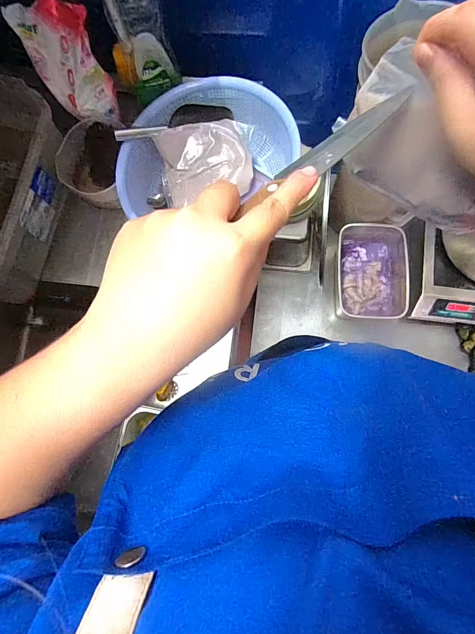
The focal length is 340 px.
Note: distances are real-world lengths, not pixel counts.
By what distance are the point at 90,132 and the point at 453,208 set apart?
650mm

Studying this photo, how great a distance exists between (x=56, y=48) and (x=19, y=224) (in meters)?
0.299

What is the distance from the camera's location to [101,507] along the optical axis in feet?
0.662

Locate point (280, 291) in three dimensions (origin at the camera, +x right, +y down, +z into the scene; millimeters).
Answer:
(127, -74, 994)

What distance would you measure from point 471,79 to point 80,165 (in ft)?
2.157

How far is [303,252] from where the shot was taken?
98.3cm

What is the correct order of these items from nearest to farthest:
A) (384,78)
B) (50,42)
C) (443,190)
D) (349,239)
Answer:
(384,78) → (443,190) → (50,42) → (349,239)

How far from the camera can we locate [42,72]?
637 millimetres

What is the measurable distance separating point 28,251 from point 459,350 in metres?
1.049

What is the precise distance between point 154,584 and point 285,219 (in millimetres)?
196

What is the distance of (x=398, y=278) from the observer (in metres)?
0.919

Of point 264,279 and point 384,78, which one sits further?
point 264,279

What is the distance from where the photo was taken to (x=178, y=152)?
0.634 meters

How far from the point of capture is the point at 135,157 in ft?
2.020

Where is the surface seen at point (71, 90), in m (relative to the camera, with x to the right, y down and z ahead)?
(-0.300, -0.408, 0.630)

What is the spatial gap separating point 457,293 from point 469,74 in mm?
777

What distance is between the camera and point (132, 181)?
61.2cm

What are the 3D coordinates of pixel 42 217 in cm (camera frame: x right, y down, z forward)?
(-35.1, -17.8, 62.2)

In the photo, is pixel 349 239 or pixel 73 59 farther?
pixel 349 239

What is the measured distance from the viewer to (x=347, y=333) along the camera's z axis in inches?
38.36

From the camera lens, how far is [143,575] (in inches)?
6.19

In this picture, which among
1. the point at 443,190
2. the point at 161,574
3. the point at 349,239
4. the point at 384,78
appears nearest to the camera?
the point at 161,574

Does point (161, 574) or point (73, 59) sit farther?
point (73, 59)
